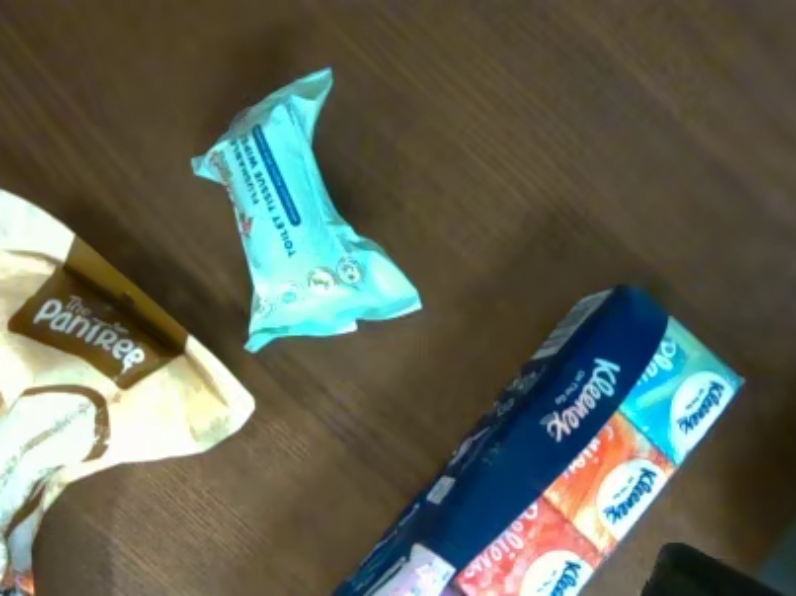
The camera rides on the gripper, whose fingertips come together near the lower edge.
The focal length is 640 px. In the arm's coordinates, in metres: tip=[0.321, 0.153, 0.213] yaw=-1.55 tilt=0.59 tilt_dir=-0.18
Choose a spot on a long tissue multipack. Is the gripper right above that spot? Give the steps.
Long tissue multipack: at (475, 573)
Spot straight below the gripper: (273, 478)
Error right in the image ≈ 0.081 m
Error up in the image ≈ -0.035 m
Image right, in the arm's axes = (cos(yaw), sin(yaw)) = (cos(-1.55), sin(-1.55)) = (0.021, -1.000)
Image up, in the arm's axes = (-sin(yaw), cos(yaw)) = (1.000, 0.021)
Move = error right × image right + error up × image up = 0.081 × (0.021, -1.000) + (-0.035) × (1.000, 0.021) = (-0.033, -0.082) m
Target = tip + move = (0.321, 0.153) + (-0.033, -0.082) = (0.288, 0.071) m
Distance to move = √((-0.033)² + (-0.082)²) = 0.088 m
Lined up (within 0.02 m)? 0.088 ≥ 0.02, so no
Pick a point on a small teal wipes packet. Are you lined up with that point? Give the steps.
Small teal wipes packet: at (328, 283)
Spot straight below the gripper: (273, 478)
Error right in the image ≈ 0.020 m
Error up in the image ≈ 0.089 m
Image right, in the arm's axes = (cos(yaw), sin(yaw)) = (cos(-1.55), sin(-1.55)) = (0.021, -1.000)
Image up, in the arm's axes = (-sin(yaw), cos(yaw)) = (1.000, 0.021)
Move = error right × image right + error up × image up = 0.020 × (0.021, -1.000) + 0.089 × (1.000, 0.021) = (0.089, -0.018) m
Target = tip + move = (0.321, 0.153) + (0.089, -0.018) = (0.410, 0.135) m
Distance to move = √(0.089² + (-0.018)²) = 0.091 m
Lined up (within 0.02 m)? 0.091 ≥ 0.02, so no
